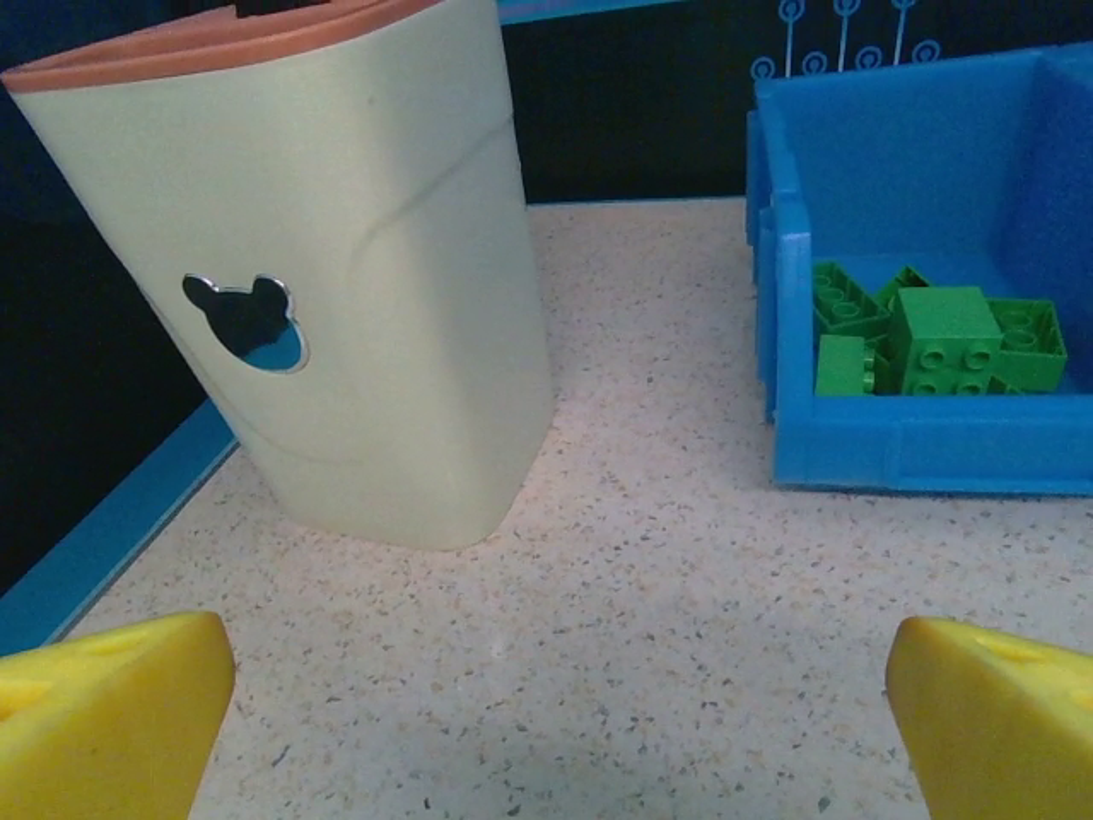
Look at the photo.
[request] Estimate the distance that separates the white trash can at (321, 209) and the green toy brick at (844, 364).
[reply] roughly 22.2 centimetres
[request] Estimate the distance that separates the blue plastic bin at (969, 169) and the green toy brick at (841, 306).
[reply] roughly 12.1 centimetres
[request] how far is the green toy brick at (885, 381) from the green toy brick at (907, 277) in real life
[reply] roughly 8.4 centimetres
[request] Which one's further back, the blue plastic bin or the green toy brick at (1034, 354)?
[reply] the blue plastic bin
